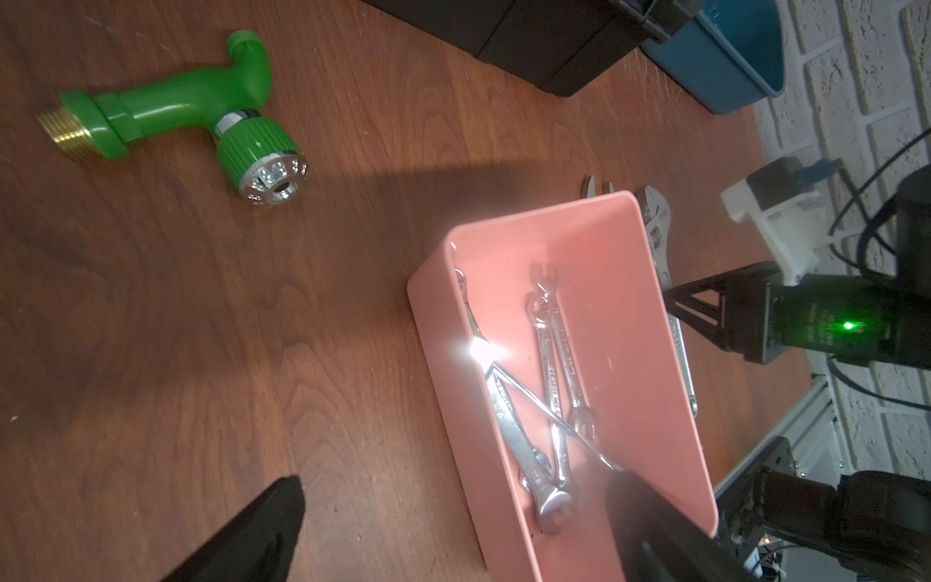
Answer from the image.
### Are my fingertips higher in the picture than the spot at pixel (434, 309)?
No.

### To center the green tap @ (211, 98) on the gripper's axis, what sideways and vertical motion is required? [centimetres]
The sideways and vertical offset from the gripper's axis to the green tap @ (211, 98) is 12.5 centimetres left and 9.7 centimetres up.

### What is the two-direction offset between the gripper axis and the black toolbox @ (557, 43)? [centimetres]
It's 7.7 centimetres right and 13.7 centimetres up in the gripper's frame.

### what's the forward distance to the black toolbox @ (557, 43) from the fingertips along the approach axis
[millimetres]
Close to 249 millimetres.

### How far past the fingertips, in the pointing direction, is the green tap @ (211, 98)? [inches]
About 4.9 inches.

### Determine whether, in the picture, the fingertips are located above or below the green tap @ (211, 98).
The fingertips appear below the green tap @ (211, 98) in the picture.

